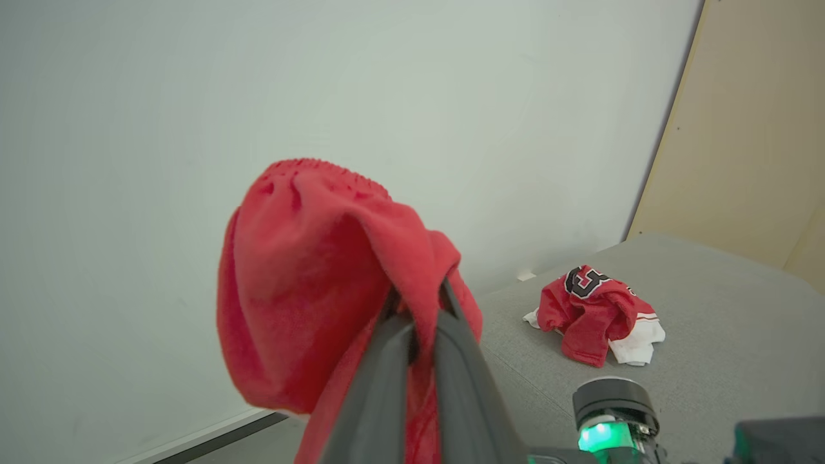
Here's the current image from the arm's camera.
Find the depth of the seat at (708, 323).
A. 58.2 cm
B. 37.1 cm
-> A
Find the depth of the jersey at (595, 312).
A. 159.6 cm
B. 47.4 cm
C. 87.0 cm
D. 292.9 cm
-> B
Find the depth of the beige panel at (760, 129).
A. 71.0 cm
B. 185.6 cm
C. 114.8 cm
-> C
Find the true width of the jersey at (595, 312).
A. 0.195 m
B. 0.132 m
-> A
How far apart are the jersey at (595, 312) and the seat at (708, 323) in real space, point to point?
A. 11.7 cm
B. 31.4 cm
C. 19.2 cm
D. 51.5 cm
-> B
